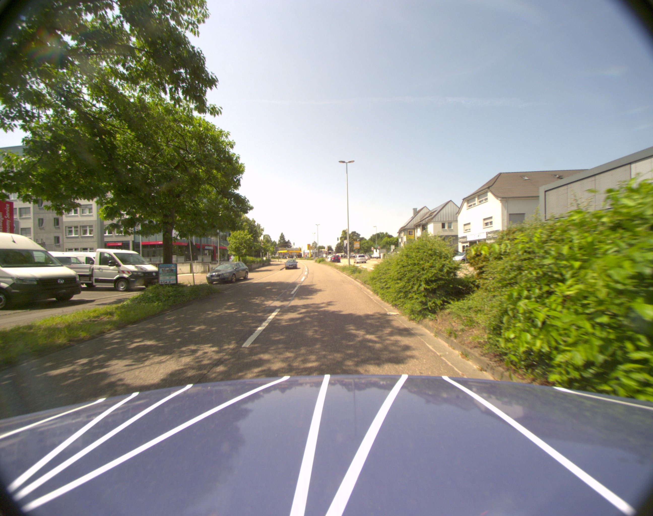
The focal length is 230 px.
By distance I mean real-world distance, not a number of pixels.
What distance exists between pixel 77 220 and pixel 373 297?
2020 inches

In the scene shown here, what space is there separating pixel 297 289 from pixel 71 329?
813 cm

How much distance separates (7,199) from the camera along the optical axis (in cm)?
570

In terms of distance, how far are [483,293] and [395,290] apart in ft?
10.0

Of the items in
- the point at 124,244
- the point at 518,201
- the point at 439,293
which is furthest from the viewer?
the point at 124,244

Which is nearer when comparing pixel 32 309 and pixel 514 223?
pixel 32 309

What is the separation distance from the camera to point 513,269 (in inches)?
110

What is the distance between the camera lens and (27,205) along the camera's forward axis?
642 cm

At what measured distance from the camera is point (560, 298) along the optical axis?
2.01m

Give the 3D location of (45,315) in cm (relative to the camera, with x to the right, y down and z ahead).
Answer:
(-945, 185, 769)

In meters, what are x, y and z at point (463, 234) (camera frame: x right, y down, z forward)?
(21.45, -4.15, 36.21)

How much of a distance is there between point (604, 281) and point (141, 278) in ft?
53.5

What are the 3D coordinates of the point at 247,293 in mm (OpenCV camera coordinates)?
(-4187, 1682, 11888)

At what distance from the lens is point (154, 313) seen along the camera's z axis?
7304mm

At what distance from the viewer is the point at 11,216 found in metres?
11.2

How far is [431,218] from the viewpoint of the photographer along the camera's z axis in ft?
158

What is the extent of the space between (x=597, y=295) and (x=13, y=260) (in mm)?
15799

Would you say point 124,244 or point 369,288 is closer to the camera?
point 369,288

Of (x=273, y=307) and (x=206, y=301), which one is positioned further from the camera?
(x=206, y=301)

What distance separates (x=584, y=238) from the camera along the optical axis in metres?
1.90

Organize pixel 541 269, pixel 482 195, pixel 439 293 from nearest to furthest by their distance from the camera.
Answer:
pixel 541 269
pixel 439 293
pixel 482 195

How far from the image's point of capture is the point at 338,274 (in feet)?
67.0

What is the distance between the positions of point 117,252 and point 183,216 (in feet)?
17.7
